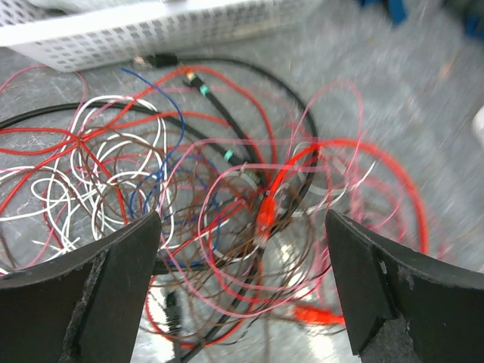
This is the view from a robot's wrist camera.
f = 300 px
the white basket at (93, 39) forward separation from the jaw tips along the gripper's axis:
0.167 m
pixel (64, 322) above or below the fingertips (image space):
Below
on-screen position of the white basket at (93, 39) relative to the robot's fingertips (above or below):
Above
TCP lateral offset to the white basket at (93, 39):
Left by 0.125 m
